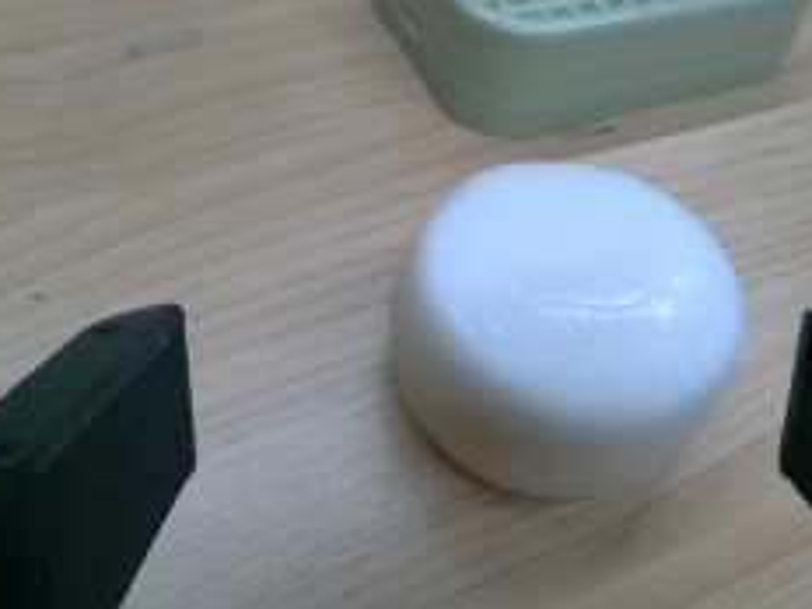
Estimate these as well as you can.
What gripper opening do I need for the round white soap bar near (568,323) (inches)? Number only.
2.4
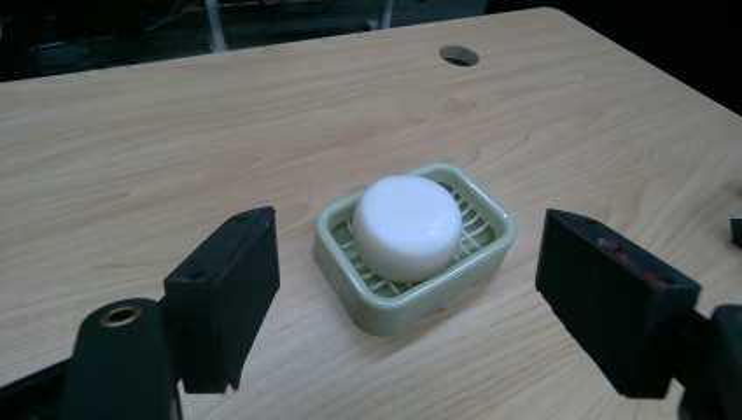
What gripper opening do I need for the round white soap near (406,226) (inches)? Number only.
2.5
